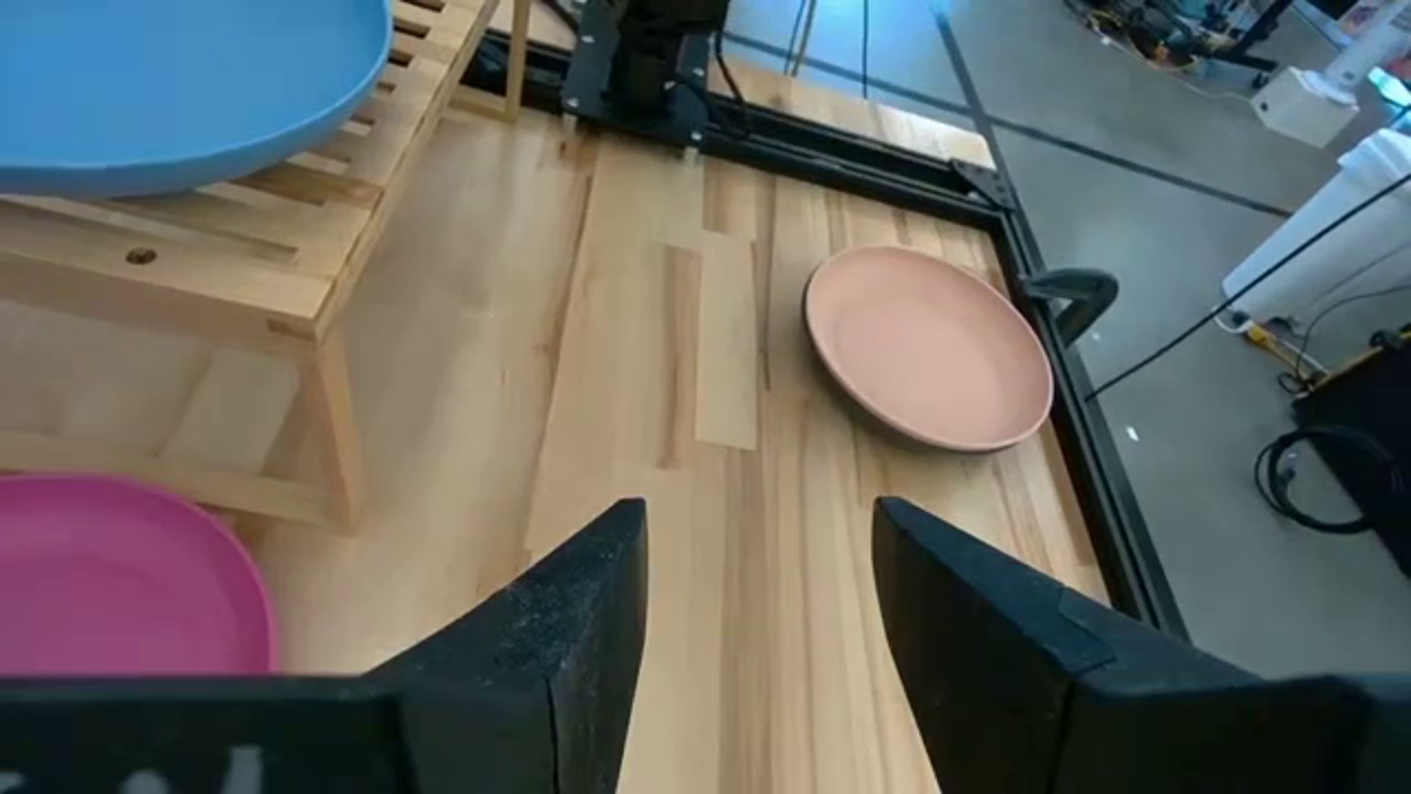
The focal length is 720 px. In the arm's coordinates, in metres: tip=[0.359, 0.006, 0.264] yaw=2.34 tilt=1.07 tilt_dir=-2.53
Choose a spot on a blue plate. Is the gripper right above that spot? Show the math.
Blue plate: at (164, 91)
Where the gripper would land: below the picture
Offset right in the picture ~ -0.191 m
Offset up in the picture ~ 0.198 m
Picture right, in the arm's axes = (cos(yaw), sin(yaw)) = (cos(2.34), sin(2.34)) = (-0.696, 0.718)
Picture up, in the arm's axes = (-sin(yaw), cos(yaw)) = (-0.718, -0.696)
Move = offset right * picture right + offset up * picture up = -0.191 * (-0.696, 0.718) + 0.198 * (-0.718, -0.696) = (-0.009, -0.275) m
Target = tip + move = (0.359, 0.006) + (-0.009, -0.275) = (0.350, -0.269) m
Length of the move = sqrt((-0.009)**2 + (-0.275)**2) = 0.275 m
Lined up (within 0.02 m)? 0.275 >= 0.02, so no
